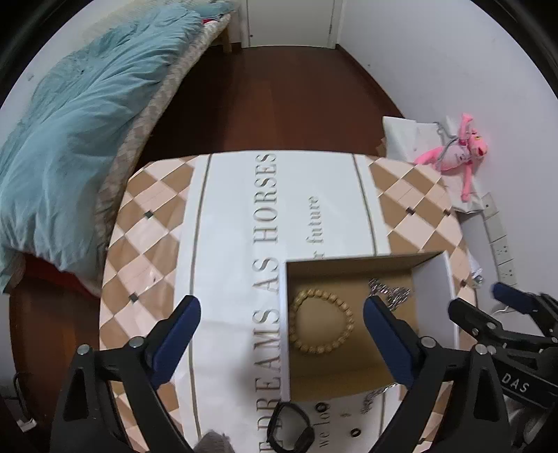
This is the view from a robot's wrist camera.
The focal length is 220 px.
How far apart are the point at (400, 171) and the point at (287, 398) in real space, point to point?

13.9 inches

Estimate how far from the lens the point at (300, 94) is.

43.0 inches

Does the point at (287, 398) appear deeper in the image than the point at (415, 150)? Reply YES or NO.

NO

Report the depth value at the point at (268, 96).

42.3 inches

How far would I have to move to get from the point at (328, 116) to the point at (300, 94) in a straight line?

10.3 inches

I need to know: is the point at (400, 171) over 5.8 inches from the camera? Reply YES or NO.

YES

